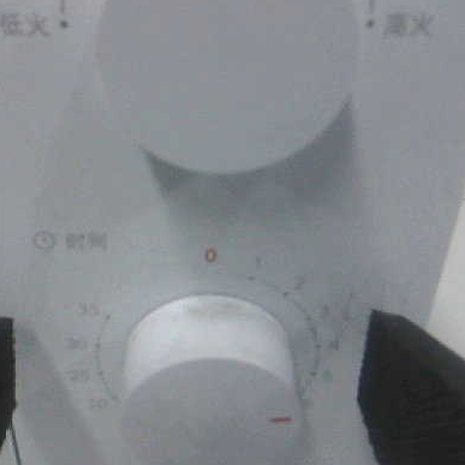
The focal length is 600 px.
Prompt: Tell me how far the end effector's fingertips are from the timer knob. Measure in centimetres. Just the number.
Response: 0.9

